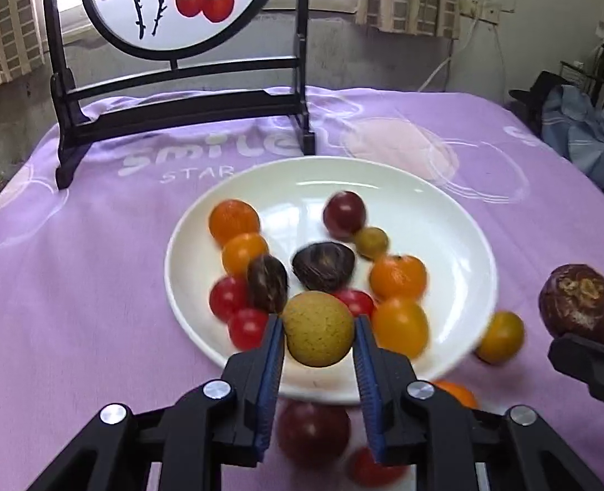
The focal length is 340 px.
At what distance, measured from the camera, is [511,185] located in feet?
1.232

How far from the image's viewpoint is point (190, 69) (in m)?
0.386

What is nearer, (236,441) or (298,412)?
(236,441)

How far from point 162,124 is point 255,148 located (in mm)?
144

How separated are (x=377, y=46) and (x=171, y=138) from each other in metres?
0.848

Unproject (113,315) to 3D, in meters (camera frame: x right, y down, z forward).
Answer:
(-0.147, 0.054, 0.233)

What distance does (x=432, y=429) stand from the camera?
0.063 metres

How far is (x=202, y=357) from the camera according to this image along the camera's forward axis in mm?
215

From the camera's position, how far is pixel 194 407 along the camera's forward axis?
7.2cm

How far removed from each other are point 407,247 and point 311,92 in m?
0.390

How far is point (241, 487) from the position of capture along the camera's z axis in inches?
6.07

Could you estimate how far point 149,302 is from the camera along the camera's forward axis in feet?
0.806

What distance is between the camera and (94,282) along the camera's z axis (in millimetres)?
253

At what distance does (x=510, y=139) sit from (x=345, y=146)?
11.49 inches

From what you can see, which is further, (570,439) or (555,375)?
(555,375)

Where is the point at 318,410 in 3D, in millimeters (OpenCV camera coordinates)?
(8, 84, 160)

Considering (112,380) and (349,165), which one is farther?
(349,165)
